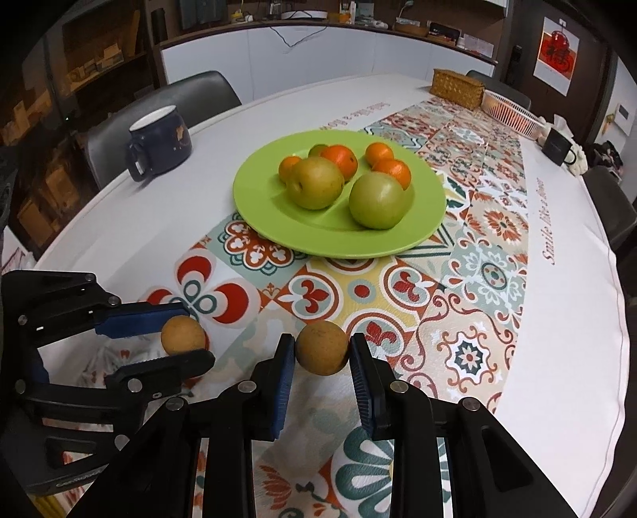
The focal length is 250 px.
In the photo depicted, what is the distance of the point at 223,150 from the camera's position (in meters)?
0.31

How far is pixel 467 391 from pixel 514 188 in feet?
1.10

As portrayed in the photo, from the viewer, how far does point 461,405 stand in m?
0.06

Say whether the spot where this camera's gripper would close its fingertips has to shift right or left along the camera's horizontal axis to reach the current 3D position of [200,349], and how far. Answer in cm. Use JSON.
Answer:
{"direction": "left", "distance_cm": 6.3}

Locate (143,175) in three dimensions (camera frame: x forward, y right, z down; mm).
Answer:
(253, -247, -136)

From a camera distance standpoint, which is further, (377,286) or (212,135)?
(212,135)

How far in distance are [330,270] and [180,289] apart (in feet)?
0.41

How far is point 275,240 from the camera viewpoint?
183 millimetres

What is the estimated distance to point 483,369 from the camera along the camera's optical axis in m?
0.15

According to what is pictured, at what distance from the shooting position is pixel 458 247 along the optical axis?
0.692ft

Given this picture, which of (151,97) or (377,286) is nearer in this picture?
(377,286)

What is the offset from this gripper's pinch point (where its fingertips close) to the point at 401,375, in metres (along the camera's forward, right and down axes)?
(0.019, 0.052, 0.031)

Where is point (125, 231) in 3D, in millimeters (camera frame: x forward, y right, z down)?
(223, -237, -52)

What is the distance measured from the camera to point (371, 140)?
285mm

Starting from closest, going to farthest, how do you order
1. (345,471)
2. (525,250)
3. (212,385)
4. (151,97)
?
(345,471) → (212,385) → (525,250) → (151,97)

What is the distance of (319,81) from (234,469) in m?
1.57

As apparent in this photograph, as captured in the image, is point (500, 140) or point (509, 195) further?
point (500, 140)

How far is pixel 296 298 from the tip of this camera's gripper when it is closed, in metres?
0.06

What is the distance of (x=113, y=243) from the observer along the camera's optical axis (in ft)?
0.70

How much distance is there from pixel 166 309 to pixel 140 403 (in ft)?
0.20

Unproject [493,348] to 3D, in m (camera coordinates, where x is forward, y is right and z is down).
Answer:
(0.156, 0.137, 0.059)

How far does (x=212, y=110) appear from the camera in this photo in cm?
42.4

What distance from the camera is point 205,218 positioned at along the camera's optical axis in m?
0.23

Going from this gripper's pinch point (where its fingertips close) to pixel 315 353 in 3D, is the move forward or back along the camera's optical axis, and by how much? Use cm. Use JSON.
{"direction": "back", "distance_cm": 2.2}

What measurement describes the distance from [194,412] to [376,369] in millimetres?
70

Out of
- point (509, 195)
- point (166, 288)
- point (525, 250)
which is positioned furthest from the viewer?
point (509, 195)
